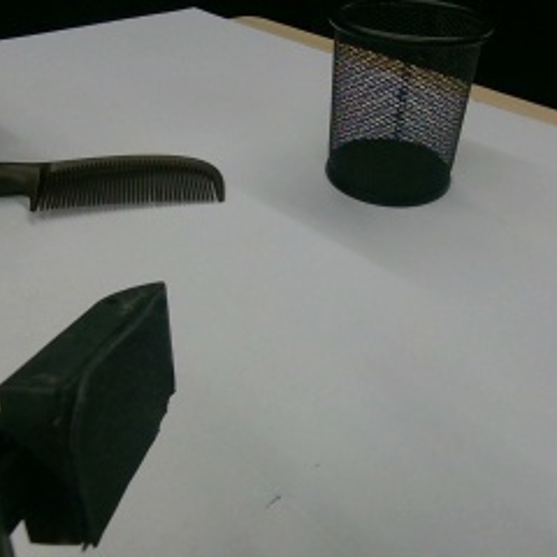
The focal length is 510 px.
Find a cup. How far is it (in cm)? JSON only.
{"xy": [407, 40], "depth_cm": 24.4}
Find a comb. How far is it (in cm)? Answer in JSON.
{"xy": [135, 179], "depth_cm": 30.7}
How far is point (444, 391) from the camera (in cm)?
20.6
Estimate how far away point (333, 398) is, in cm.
20.1
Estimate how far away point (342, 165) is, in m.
0.309
